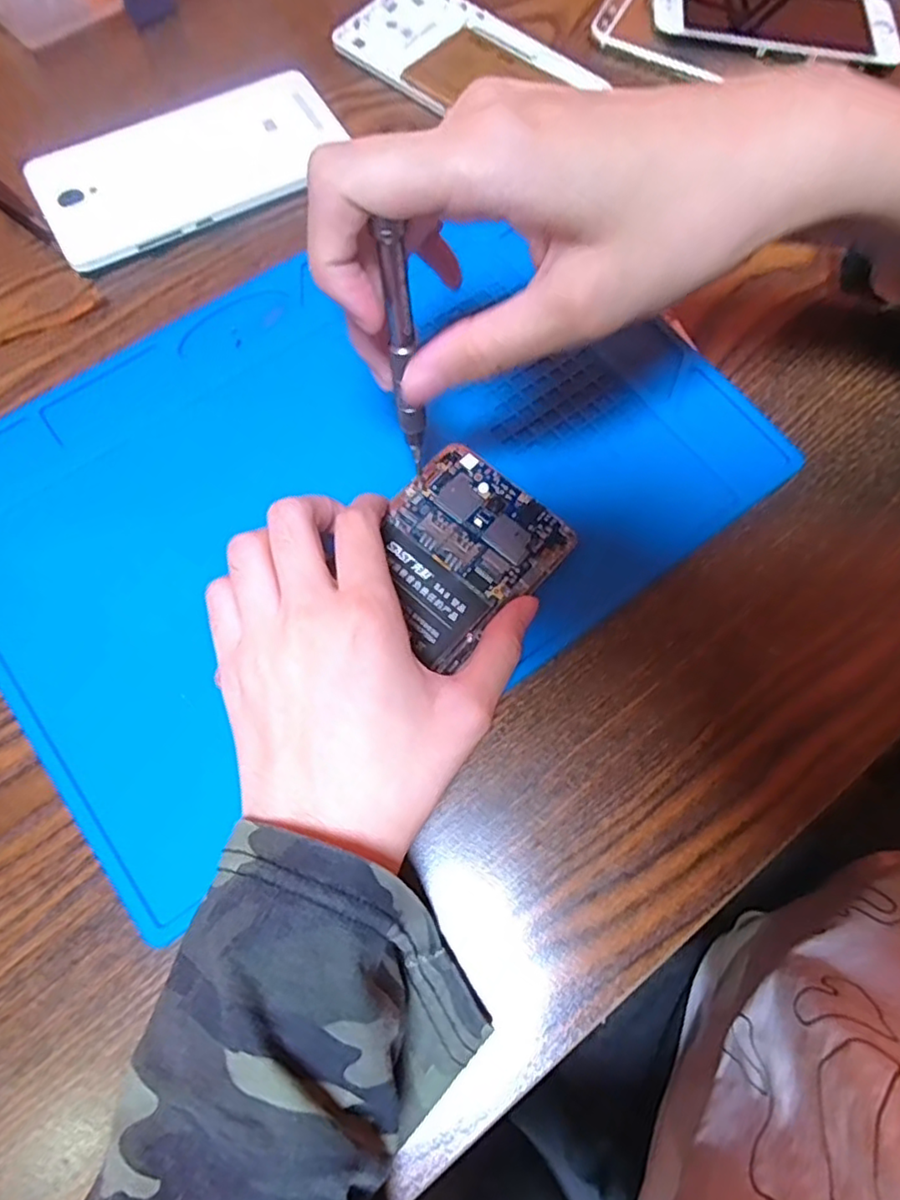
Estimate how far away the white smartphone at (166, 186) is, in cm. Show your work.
Edges: (45, 224), (329, 110)
Actual span across the view ≈ 15.3 cm
Apparent span = √((329 - 45)² + (224 - 110)²) = 306 px
Focal length ≈ 620 px
Depth = focal length × actual span / apparent span = 620 × 15.3 / 306 = 31.0 cm
